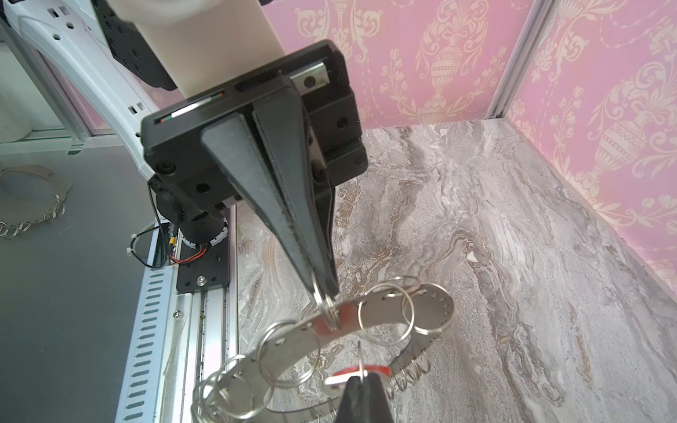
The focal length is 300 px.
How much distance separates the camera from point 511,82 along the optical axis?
783 mm

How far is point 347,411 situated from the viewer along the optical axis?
0.075 metres

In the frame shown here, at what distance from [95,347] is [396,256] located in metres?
0.428

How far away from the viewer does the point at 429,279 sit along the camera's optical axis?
0.470m

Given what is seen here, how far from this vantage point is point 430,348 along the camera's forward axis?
1.314 feet

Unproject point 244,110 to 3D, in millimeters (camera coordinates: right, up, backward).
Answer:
(-41, 42, -136)

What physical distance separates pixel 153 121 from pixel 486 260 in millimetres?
506

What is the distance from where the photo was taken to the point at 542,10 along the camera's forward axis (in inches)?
26.22

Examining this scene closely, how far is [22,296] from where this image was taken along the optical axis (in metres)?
0.438

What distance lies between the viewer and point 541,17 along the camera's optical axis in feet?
2.211

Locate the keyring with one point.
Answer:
[294, 346]

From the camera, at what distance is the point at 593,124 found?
59.7 cm

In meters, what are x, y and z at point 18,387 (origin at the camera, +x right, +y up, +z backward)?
(-0.366, -0.191, -0.367)

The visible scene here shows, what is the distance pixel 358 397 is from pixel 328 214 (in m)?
0.089

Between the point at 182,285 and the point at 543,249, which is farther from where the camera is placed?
the point at 543,249

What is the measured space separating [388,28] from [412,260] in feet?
1.572

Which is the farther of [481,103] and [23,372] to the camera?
[481,103]

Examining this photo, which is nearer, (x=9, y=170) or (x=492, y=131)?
(x=9, y=170)
